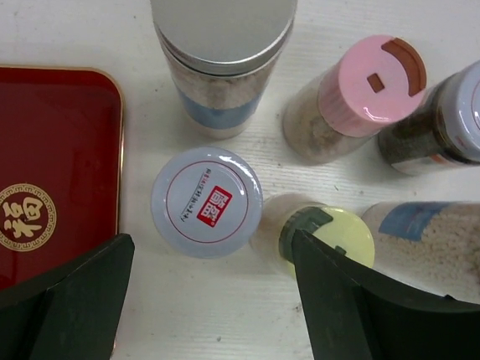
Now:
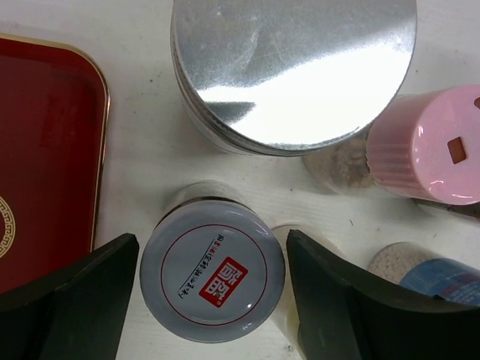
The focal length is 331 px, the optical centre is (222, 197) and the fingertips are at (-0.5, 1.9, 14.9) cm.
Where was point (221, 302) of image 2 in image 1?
[214, 223]
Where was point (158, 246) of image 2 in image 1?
[163, 182]
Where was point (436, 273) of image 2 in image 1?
[404, 210]
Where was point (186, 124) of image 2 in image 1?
[185, 118]
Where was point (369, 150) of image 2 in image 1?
[321, 104]
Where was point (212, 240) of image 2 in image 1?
[202, 173]
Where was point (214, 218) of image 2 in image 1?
[202, 156]
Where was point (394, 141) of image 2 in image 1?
[330, 86]
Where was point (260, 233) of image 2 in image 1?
[238, 165]
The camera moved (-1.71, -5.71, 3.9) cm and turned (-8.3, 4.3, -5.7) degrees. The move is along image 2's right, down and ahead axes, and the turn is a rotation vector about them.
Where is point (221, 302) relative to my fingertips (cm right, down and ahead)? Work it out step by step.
Match in image 1: (214, 223)
Lens distortion: small
With the camera's turn undone = (214, 223) rotated by (8.3, -4.3, 5.7) degrees = (189, 173)
Shift in y = 173 - 302 = -129 px
Pixels from centre = 173 - 197 = -24 px
Depth = (focal length * move down - pixels from centre * move ahead) / shift = (331 * (-5.71) - (-24) * 3.9) / (-129) = (-1890.01 - (-93.6)) / (-129) = -1796.41 / (-129) = 13.9 cm
Right of the camera = (x - centre x) * depth / focal length = (221 - 222) * 13.9 / 331 = 0.0 cm
Down from the camera = (y - centre y) * depth / focal length = (302 - 197) * 13.9 / 331 = 4.4 cm
From the fingertips = (right, down, depth) - fingertips = (0.0, 4.4, 13.9) - (-0.5, 1.9, 14.9) = (0.5, 2.5, -1.0) cm
Is that point where the fingertips would close? maybe
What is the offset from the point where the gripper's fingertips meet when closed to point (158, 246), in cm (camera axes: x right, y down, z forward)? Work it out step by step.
Match in image 1: (163, 182)
Lens distortion: small
With the camera's turn undone = (163, 182) rotated by (8.3, -4.3, 5.7) degrees = (140, 125)
Shift in y = 125 - 246 = -121 px
Pixels from centre = 125 - 197 = -72 px
Depth = (focal length * move down - pixels from centre * move ahead) / shift = (331 * (-5.71) - (-72) * 3.9) / (-121) = (-1890.01 - (-280.8)) / (-121) = -1609.21 / (-121) = 13.3 cm
Right of the camera = (x - centre x) * depth / focal length = (158 - 222) * 13.3 / 331 = -2.6 cm
Down from the camera = (y - centre y) * depth / focal length = (246 - 197) * 13.3 / 331 = 2.0 cm
From the fingertips = (right, down, depth) - fingertips = (-2.6, 2.0, 13.3) - (-0.5, 1.9, 14.9) = (-2.1, 0.1, -1.6) cm
Is that point where the fingertips would close? maybe
